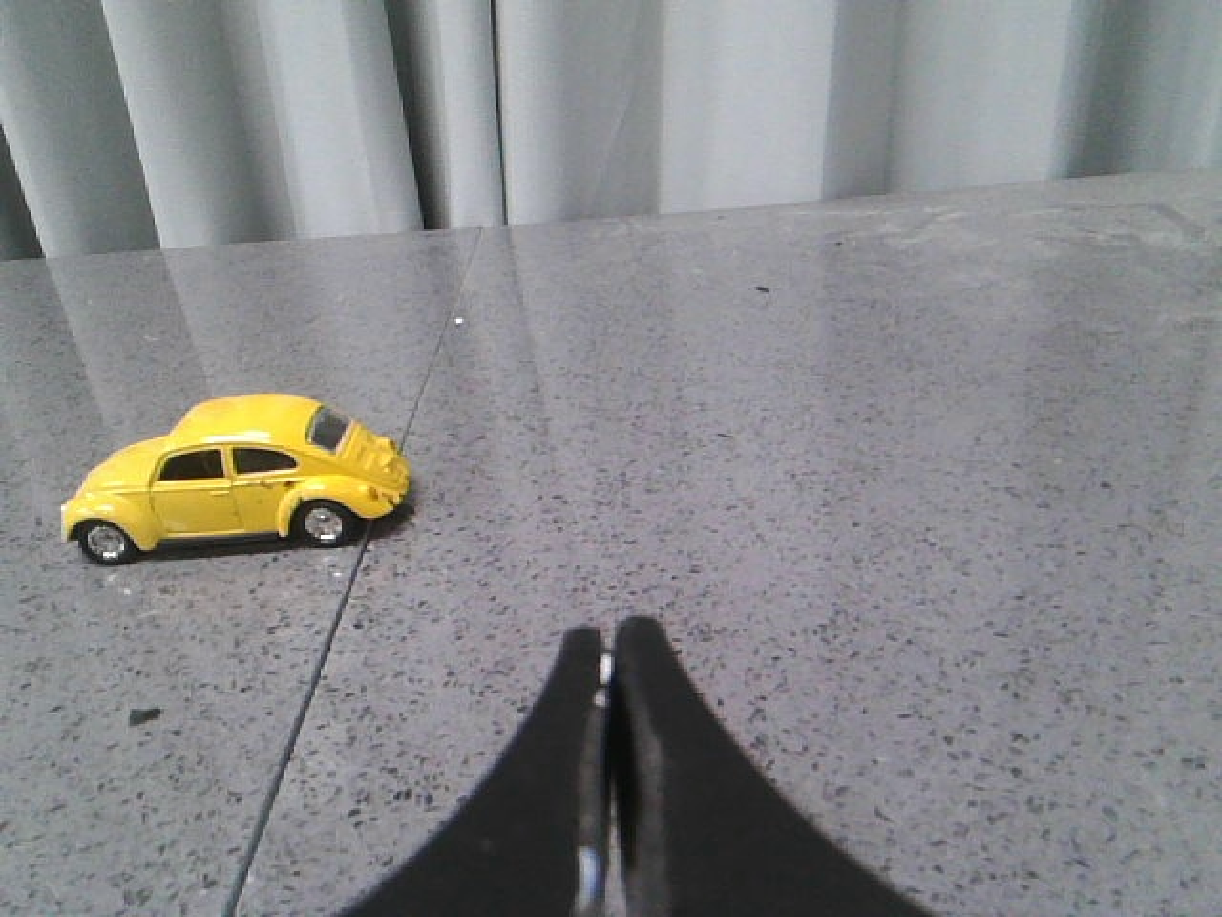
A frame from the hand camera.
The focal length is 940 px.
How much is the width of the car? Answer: I'd estimate 0.046 meters.
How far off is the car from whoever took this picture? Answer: Its depth is about 0.293 meters.
